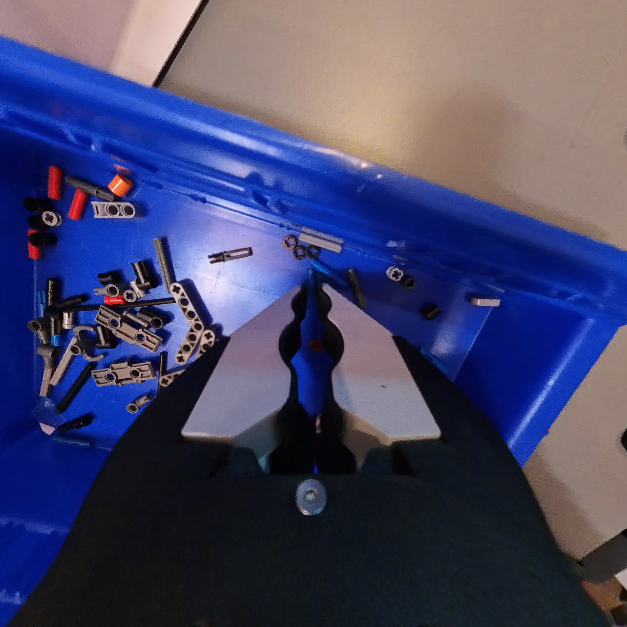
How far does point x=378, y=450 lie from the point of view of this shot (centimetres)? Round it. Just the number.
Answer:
6
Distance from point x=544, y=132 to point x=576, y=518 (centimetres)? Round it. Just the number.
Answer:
28
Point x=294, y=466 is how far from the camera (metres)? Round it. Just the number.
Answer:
0.18
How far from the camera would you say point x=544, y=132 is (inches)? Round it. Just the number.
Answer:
5
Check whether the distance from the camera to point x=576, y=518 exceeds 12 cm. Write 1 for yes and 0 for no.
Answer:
1
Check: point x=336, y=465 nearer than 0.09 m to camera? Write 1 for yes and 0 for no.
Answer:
0
